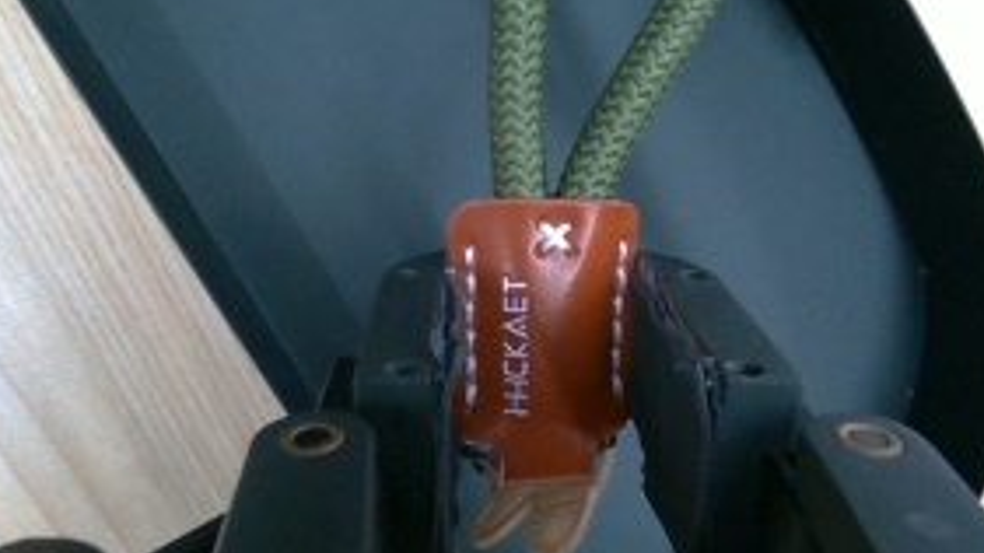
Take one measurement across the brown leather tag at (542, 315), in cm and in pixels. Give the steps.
Actual size ~ 3.5 cm
Endpoints: (542, 201), (542, 477)
Apparent size = 477 - 201 = 276 px
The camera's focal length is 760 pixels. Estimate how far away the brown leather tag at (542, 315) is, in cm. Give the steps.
Distance = focal length * actual size / apparent size = 760 * 3.5 / 276 = 9.6 cm
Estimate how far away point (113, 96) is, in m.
0.170
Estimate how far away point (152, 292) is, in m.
0.172
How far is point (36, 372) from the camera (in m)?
0.169
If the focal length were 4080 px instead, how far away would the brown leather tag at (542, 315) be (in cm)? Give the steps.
Distance = focal length * actual size / apparent size = 4080 * 3.5 / 276 = 51.7 cm
